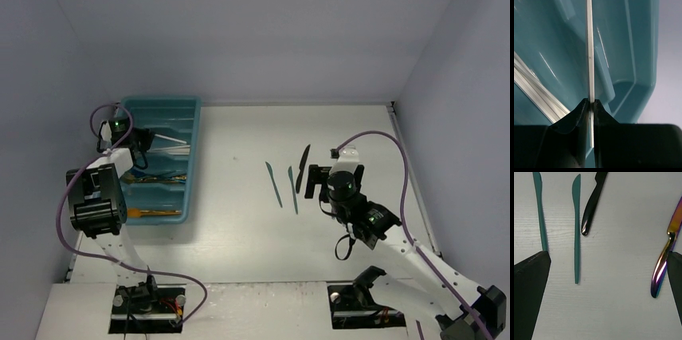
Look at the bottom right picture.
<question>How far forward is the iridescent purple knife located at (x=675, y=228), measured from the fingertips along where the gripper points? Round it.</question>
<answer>13 cm.</answer>
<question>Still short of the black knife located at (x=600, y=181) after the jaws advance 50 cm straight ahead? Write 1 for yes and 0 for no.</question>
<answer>0</answer>
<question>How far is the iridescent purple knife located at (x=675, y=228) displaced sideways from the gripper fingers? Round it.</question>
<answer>11 cm right.</answer>
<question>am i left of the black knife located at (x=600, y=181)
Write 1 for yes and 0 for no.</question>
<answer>0</answer>
